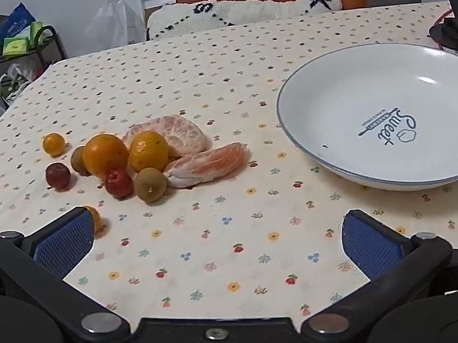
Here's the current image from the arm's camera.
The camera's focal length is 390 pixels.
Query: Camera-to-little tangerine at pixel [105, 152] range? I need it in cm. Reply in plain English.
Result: That's 33.6cm.
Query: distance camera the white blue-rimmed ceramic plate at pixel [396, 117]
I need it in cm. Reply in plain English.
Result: Approximately 33.5cm.
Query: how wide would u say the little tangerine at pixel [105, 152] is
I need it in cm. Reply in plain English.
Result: roughly 4.1cm
